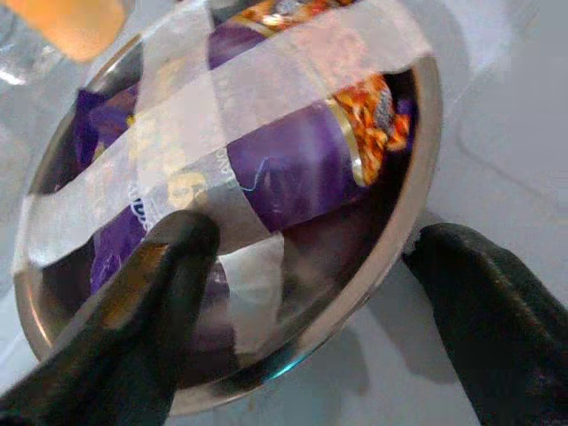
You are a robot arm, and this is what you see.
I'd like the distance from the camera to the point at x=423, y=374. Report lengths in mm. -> Around 89 mm.
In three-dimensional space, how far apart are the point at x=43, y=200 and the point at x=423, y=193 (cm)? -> My estimate is 16.1 cm.
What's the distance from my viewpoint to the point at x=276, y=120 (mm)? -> I'd estimate 101 mm.
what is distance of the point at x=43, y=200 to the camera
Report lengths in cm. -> 16.1 cm, roughly.
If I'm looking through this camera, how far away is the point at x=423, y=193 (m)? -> Around 0.086 m.
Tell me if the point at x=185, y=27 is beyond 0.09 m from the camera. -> Yes
